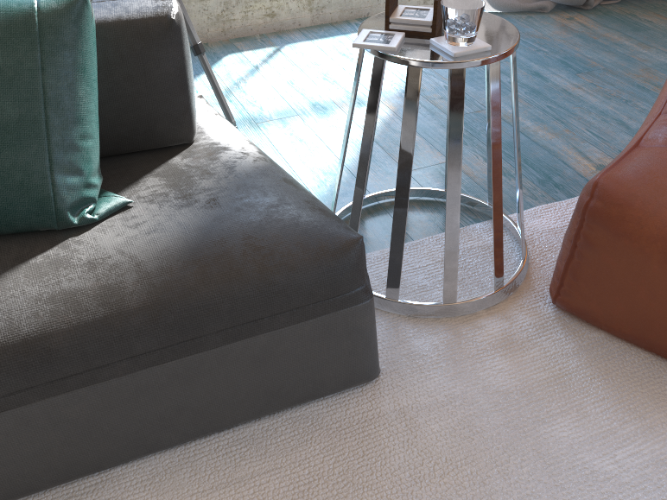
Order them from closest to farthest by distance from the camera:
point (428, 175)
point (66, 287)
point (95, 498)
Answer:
point (66, 287), point (95, 498), point (428, 175)

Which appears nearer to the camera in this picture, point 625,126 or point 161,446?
point 161,446

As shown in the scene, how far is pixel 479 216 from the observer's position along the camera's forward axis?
7.18 ft

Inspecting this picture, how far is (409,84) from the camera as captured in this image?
62.9 inches

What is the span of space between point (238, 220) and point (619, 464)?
87 centimetres

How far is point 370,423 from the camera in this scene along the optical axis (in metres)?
1.57

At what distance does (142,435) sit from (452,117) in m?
0.89

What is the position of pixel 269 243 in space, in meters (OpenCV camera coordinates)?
(-0.12, -0.01, 1.46)

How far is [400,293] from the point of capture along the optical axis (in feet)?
6.25

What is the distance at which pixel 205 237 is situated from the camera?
4.76 feet

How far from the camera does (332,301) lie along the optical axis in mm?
1495

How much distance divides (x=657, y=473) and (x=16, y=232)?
129cm

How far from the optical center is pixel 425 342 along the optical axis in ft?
5.78

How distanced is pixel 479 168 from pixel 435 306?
2.43 feet

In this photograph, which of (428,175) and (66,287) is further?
(428,175)

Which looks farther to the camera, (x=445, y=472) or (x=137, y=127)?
(x=137, y=127)

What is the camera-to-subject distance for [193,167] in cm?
167

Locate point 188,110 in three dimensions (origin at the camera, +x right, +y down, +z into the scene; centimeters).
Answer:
(-33, -32, 175)

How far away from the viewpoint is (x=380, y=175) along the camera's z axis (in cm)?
238

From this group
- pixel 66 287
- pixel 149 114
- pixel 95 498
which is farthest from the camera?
pixel 149 114

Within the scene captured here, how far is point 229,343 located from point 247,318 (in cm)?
6

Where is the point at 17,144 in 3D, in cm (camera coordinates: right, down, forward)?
(-57, -19, 138)

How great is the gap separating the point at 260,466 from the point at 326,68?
1964 mm
